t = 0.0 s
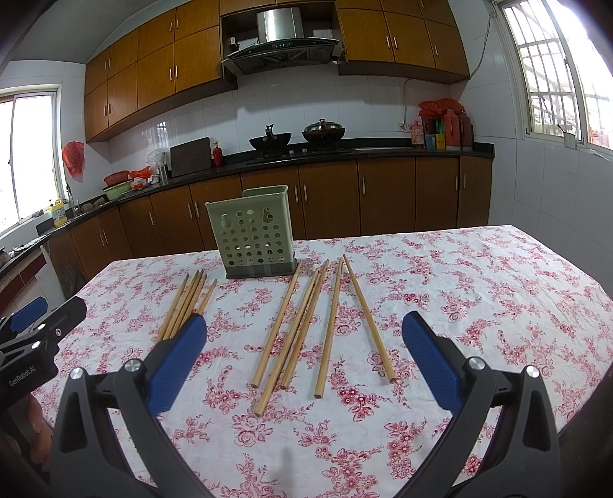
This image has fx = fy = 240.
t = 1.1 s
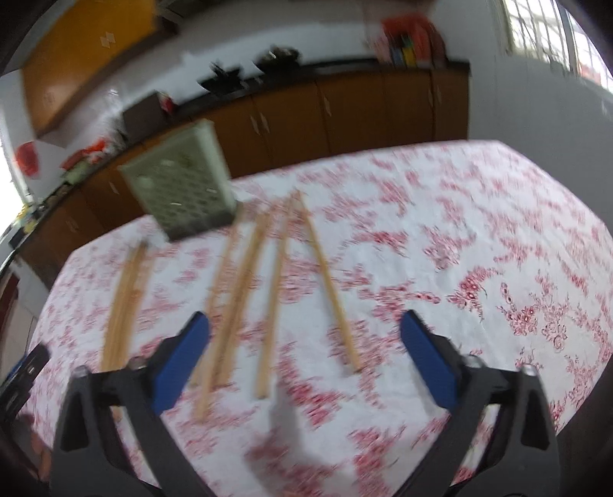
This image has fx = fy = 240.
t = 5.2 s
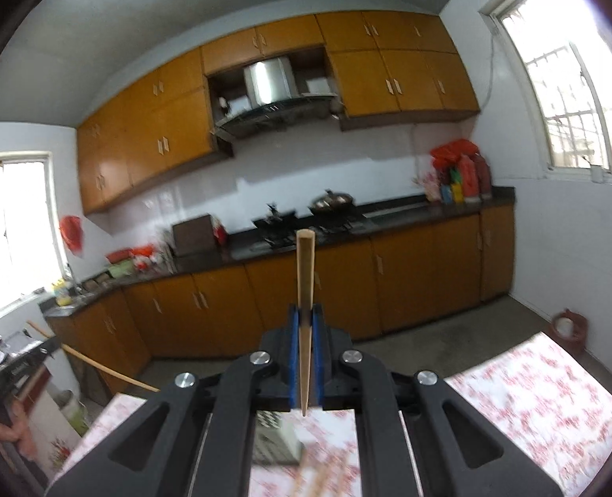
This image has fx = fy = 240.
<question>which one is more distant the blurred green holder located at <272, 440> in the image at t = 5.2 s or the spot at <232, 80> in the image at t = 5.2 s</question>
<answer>Looks like the spot at <232, 80> in the image at t = 5.2 s.</answer>
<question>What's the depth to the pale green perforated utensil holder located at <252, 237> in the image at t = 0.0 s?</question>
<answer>Approximately 0.37 metres.</answer>
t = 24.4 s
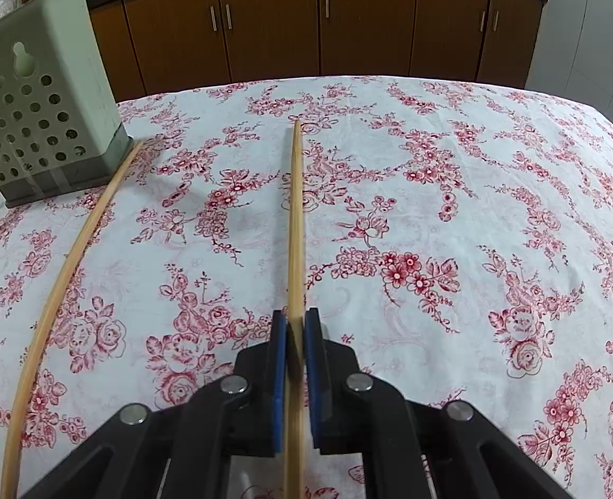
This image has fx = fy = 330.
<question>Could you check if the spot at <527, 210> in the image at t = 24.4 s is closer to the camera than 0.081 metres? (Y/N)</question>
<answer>N</answer>
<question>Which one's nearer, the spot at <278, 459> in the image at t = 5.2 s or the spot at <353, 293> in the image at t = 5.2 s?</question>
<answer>Should be the spot at <278, 459> in the image at t = 5.2 s.</answer>
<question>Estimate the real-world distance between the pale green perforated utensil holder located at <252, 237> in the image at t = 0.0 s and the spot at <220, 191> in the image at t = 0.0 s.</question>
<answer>Somewhere around 1.24 metres.</answer>
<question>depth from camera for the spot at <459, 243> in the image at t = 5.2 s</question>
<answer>1.32 metres, roughly.</answer>
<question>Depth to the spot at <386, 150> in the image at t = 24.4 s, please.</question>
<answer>0.21 metres from the camera.</answer>
